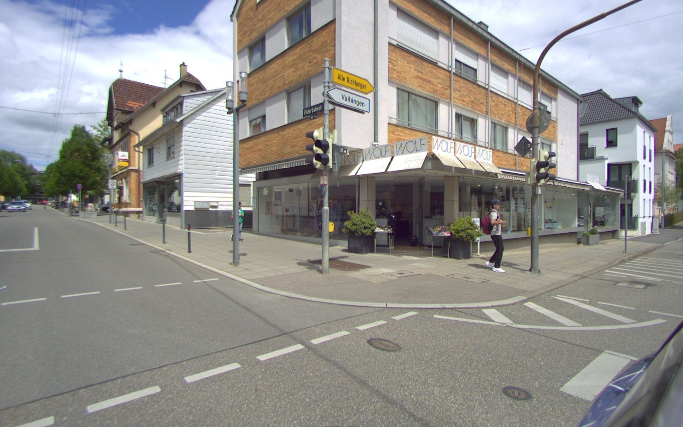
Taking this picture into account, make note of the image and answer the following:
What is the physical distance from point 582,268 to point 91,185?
40.1 m

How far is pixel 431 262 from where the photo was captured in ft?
31.8

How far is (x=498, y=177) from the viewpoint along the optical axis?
1293 centimetres

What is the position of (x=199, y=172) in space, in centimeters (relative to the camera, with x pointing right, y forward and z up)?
(-793, 2039, 204)

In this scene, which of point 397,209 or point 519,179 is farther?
point 397,209

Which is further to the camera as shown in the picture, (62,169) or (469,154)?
(62,169)

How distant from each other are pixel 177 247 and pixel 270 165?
480cm

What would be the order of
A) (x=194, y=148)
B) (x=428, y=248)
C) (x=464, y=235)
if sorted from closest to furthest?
(x=464, y=235) < (x=428, y=248) < (x=194, y=148)

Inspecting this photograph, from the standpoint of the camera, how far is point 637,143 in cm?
2930

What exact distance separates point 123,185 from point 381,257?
106ft

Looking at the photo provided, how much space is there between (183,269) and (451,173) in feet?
27.6

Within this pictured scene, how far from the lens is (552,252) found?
43.8 ft

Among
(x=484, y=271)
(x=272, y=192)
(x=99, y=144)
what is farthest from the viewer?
(x=99, y=144)

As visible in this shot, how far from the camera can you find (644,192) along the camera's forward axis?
30076mm

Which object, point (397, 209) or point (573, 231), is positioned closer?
point (573, 231)

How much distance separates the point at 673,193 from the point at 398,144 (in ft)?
186

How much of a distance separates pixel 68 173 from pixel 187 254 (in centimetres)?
3132

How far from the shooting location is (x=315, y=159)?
7808 millimetres

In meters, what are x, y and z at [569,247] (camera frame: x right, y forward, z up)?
(10.48, 15.91, -1.65)

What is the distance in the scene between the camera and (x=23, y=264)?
8538 mm

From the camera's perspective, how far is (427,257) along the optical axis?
10.4m

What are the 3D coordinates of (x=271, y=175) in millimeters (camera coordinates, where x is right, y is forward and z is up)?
(-3210, 17222, 1577)

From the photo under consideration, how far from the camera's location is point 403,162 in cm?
1009
